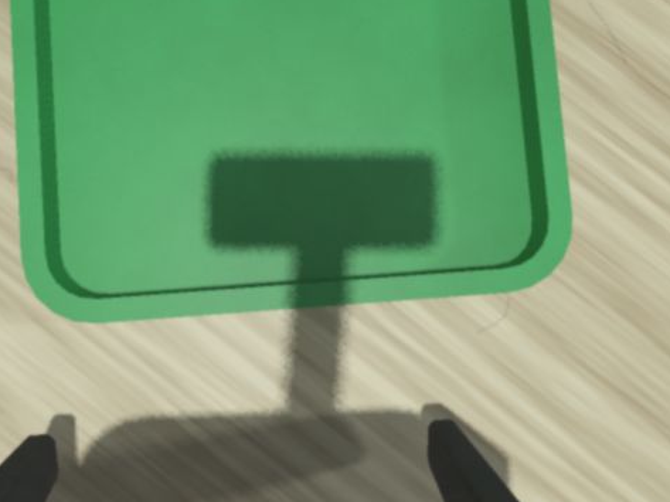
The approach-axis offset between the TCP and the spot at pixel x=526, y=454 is 0.3 in.
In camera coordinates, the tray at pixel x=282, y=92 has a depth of 6.5 in.
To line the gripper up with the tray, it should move 0.4 in to the right and 3.7 in up.
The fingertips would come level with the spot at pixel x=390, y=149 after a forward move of 1.1 in.
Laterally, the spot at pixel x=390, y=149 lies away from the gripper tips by 1.7 in to the right.
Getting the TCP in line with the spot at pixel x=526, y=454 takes 3.2 in to the right and 0.3 in down.
